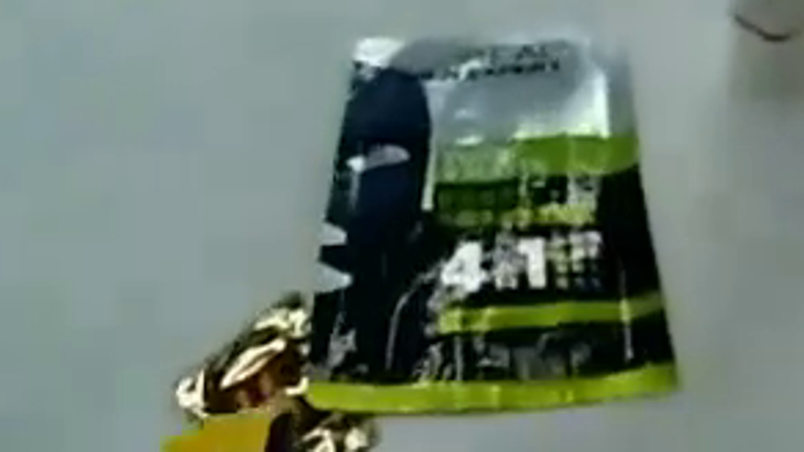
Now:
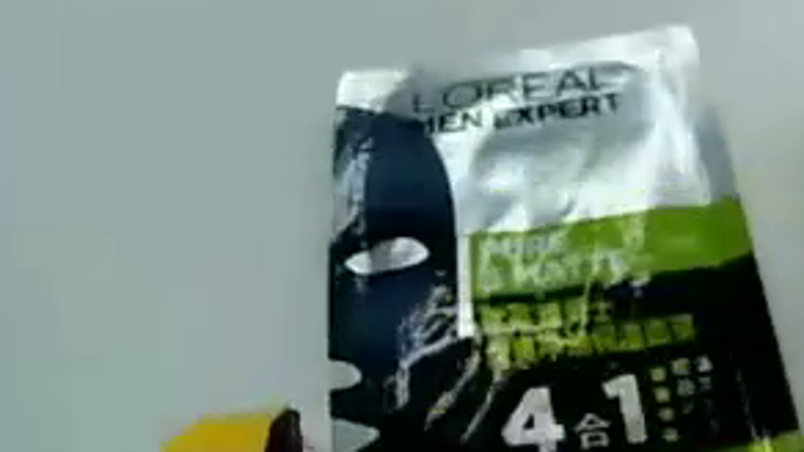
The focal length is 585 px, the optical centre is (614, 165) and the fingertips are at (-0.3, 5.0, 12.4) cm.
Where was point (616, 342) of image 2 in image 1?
[532, 217]
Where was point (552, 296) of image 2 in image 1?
[491, 186]
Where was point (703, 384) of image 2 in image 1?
[591, 252]
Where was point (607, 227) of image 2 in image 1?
[537, 146]
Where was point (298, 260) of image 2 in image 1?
[304, 167]
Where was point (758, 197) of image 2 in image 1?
[652, 137]
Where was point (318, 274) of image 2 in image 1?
[323, 171]
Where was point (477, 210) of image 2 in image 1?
[447, 131]
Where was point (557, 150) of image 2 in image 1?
[509, 95]
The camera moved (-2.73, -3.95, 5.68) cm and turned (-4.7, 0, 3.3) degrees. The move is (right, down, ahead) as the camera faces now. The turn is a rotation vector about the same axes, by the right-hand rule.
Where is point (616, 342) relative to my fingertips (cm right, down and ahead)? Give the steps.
In image 1: (532, 217)
Lens distortion: small
Corrected for the turn = (532, 217) rotated by (4.7, 0, -3.3) degrees = (534, 174)
Parallax in y = 174 − 342 = -168 px
Pixels from centre = 174 − 165 = 9 px
Depth = (focal length × move down − pixels from centre × move ahead) / parallax = (585 × (-3.95) − 9 × 5.68) / (-168) = (-2310.75 − 51.12) / (-168) = -2361.87 / (-168) = 14.1 cm
Right of the camera ≈ 0.1 cm
Down from the camera ≈ 4.4 cm
Offset = (right, down, depth) − fingertips = (0.1, 4.4, 14.1) − (-0.3, 5.0, 12.4) = (0.4, -0.6, 1.7) cm
Is that point where the fingertips would close? no
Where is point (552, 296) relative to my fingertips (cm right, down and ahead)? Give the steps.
In image 1: (491, 186)
Lens distortion: small
Corrected for the turn = (491, 186) rotated by (4.7, 0, -3.3) degrees = (491, 145)
Parallax in y = 145 − 296 = -151 px
Pixels from centre = 145 − 165 = -20 px
Depth = (focal length × move down − pixels from centre × move ahead) / parallax = (585 × (-3.95) − (-20) × 5.68) / (-151) = (-2310.75 − (-113.6)) / (-151) = -2197.15 / (-151) = 14.6 cm
Right of the camera = (x − centre x) × depth / focal length = (552 − 614) × 14.6 / 585 = -1.5 cm
Down from the camera = (y − centre y) × depth / focal length = (296 − 165) × 14.6 / 585 = 3.3 cm
Offset = (right, down, depth) − fingertips = (-1.5, 3.3, 14.6) − (-0.3, 5.0, 12.4) = (-1.2, -1.7, 2.2) cm
Is that point where the fingertips would close? no
